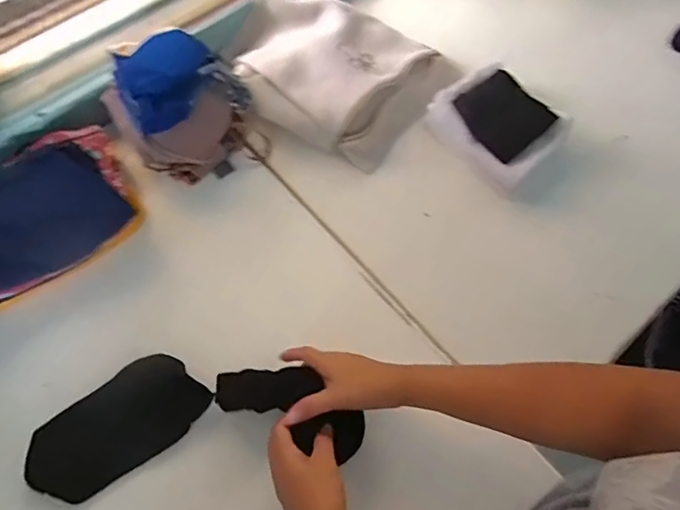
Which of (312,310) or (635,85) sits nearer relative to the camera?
(312,310)

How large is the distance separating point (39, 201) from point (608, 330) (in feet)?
2.555

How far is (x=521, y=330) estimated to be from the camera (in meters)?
0.787

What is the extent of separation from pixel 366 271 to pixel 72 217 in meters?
0.360

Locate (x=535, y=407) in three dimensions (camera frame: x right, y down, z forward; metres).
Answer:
(0.157, 0.123, 0.404)

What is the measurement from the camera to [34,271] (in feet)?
1.945

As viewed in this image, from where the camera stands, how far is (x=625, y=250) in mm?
715

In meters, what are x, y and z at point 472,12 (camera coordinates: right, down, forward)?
(0.240, -0.439, 0.909)

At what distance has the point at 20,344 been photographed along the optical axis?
594 mm

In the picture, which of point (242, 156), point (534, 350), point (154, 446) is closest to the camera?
point (154, 446)

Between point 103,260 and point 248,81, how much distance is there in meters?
0.312

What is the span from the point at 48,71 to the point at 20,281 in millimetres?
285

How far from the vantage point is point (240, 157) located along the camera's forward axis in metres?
0.696

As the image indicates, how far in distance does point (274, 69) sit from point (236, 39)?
0.099 meters

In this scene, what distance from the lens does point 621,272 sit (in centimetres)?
71.8

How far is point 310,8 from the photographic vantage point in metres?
0.747

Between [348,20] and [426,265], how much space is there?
0.384 metres

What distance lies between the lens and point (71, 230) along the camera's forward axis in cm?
60.2

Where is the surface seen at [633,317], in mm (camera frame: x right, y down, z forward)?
(418, 90, 714)

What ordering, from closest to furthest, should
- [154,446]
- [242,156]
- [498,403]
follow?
[498,403]
[154,446]
[242,156]

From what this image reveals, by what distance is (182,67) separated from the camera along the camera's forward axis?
0.591 metres

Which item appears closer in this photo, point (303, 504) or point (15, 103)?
point (303, 504)
